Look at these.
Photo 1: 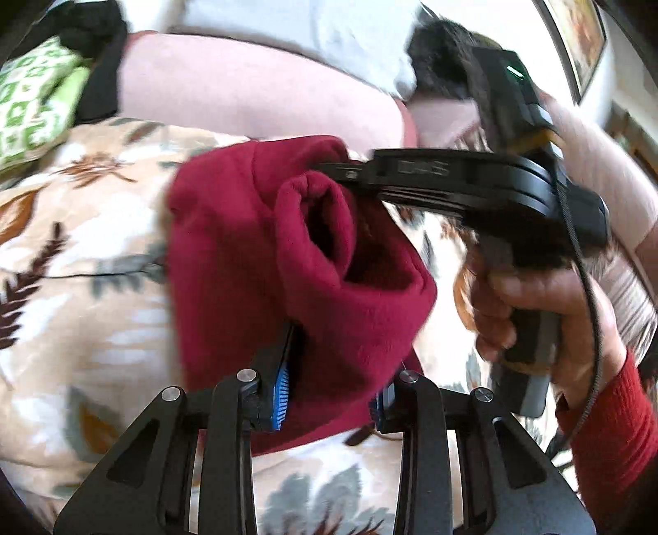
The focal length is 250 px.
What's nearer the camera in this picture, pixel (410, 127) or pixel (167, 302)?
pixel (167, 302)
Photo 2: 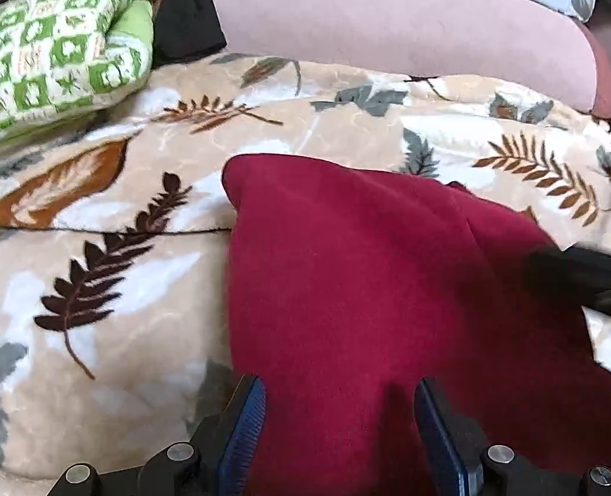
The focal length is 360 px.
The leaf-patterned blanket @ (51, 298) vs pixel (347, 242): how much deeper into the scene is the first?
My estimate is 4.7 cm.
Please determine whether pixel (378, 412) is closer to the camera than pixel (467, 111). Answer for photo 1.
yes
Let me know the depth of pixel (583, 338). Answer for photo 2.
Somewhere near 12.7 cm.
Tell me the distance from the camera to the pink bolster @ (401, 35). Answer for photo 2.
The camera is 41.4 cm from the pink bolster @ (401, 35).
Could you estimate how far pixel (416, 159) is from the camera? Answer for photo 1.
That's 8.5 cm.
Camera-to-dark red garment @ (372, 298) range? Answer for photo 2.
That's 14.4 cm.
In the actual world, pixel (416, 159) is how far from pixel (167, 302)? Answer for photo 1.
The distance is about 20.8 cm.
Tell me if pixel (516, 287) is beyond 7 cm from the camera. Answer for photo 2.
yes
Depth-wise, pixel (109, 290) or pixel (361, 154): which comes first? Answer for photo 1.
Pixel (109, 290) is closer to the camera.
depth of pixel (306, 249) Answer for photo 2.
Estimated at 15.8 cm.
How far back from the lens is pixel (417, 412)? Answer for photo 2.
The camera is 10.1 cm from pixel (417, 412).
